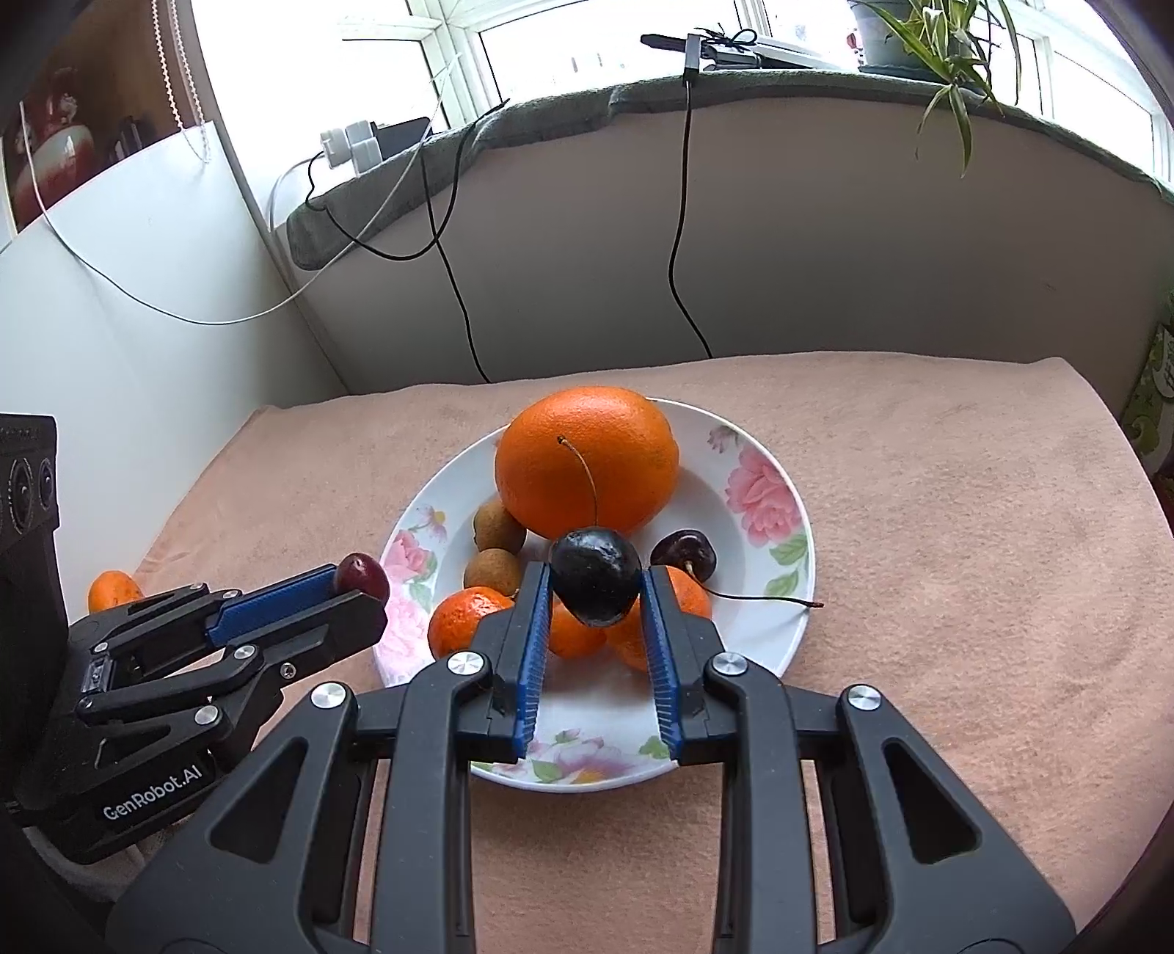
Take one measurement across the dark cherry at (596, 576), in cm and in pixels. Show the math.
Real size ≈ 2.7 cm
Edges: (587, 528), (606, 626)
Size in pixels = √((606 - 587)² + (626 - 528)²) = 100 px
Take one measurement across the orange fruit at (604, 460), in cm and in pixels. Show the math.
Real size ≈ 7.3 cm
Edges: (495, 467), (679, 456)
Size in pixels = √((679 - 495)² + (467 - 456)²) = 184 px
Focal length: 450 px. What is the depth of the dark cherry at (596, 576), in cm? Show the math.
Depth = focal length · real size / size in pixels = 450 · 2.7 / 100 = 12.2 cm
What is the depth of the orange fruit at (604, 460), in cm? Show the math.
Depth = focal length · real size / size in pixels = 450 · 7.3 / 184 = 17.9 cm
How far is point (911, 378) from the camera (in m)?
0.227
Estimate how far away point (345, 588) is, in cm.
12.9
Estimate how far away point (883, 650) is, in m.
0.133
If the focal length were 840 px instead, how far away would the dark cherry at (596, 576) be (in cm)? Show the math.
Depth = focal length · real size / size in pixels = 840 · 2.7 / 100 = 22.7 cm
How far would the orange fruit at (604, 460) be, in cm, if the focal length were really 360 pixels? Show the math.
Depth = focal length · real size / size in pixels = 360 · 7.3 / 184 = 14.3 cm
